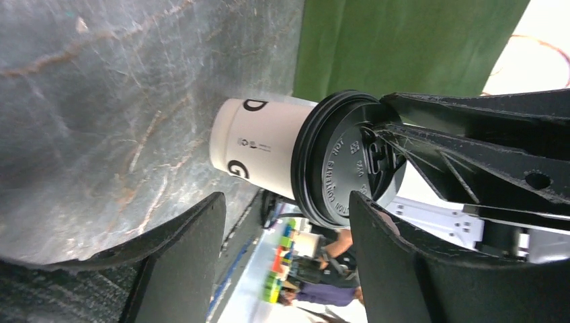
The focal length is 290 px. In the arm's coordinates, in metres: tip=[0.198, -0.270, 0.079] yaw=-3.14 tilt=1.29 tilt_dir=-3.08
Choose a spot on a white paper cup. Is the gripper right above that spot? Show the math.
White paper cup: pixel (258, 124)
Going straight down, the gripper lands at: (158, 169)
Gap right in the image ~ 0.061 m
Gap up in the image ~ -0.008 m (as if seen from straight overhead; perspective puts the point's pixel above the landing spot)
Image right, in the arm's axes = (cos(yaw), sin(yaw)) = (cos(-3.14), sin(-3.14)) = (-1.000, -0.002)
Image up, in the arm's axes = (-sin(yaw), cos(yaw)) = (0.002, -1.000)
Move = gap right * image right + gap up * image up = 0.061 * (-1.000, -0.002) + (-0.008) * (0.002, -1.000) = (-0.061, 0.008) m
New position = tip + move = (0.198, -0.270) + (-0.061, 0.008) = (0.137, -0.262) m
Distance to move = sqrt((-0.061)**2 + 0.008**2) = 0.062 m
Lined up (within 0.02 m)? 0.062 >= 0.02, so no
